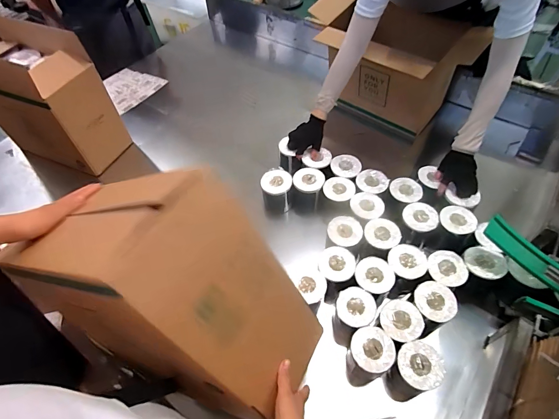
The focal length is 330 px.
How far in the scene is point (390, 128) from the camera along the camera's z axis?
1.24 m

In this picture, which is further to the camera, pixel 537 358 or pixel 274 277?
pixel 537 358

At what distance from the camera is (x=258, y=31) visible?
1.67 metres

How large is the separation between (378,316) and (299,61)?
1363 mm

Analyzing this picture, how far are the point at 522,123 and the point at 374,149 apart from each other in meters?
0.52

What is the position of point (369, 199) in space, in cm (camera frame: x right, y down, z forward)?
(25.4, -2.8, 93.1)

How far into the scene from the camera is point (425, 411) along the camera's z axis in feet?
2.44

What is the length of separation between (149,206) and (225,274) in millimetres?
142

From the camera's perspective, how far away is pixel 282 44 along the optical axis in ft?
5.41

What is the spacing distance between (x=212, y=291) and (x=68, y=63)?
38.31 inches

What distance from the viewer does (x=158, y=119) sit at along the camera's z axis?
54.28 inches

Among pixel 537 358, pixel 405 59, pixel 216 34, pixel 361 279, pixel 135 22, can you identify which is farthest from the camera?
pixel 216 34

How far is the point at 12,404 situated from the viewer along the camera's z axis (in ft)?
0.86

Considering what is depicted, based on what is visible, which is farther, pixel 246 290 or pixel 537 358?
pixel 537 358

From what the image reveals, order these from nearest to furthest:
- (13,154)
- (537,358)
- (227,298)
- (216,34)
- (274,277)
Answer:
(227,298) → (274,277) → (537,358) → (13,154) → (216,34)

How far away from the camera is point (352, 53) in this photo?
0.98 meters

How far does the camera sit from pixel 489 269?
0.77 meters

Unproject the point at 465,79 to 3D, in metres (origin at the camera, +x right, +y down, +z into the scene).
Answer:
(0.688, -0.481, 1.220)

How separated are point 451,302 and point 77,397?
73.2 cm

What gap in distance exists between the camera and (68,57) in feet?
3.35

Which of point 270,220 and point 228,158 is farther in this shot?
point 228,158

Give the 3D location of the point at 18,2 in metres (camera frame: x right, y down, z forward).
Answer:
(-1.418, -1.124, 1.801)

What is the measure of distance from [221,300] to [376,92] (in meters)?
0.97
